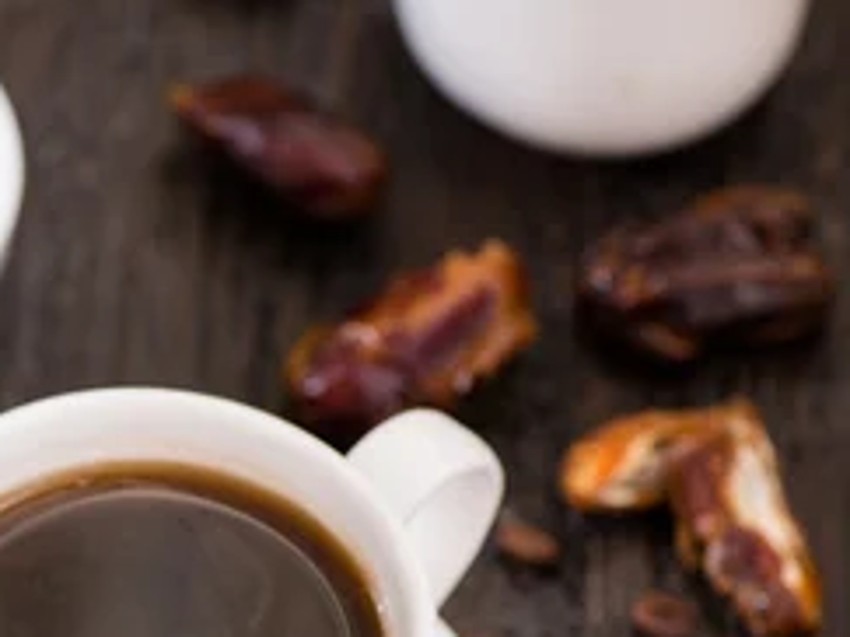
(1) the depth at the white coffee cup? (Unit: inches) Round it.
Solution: 26 inches.
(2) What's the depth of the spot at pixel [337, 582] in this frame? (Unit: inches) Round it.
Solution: Somewhere near 27 inches.
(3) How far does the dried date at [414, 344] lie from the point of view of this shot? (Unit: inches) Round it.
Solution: Around 31 inches.
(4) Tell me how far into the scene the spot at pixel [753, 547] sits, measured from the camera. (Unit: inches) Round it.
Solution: 30 inches from the camera.
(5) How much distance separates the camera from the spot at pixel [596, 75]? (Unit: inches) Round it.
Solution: I'd say 32 inches.
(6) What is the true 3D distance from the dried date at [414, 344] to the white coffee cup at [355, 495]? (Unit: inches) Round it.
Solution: Roughly 4 inches in a straight line.
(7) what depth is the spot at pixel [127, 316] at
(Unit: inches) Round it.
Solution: The spot at pixel [127, 316] sits about 32 inches away.
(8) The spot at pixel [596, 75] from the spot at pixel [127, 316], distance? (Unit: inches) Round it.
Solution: I get 4 inches.
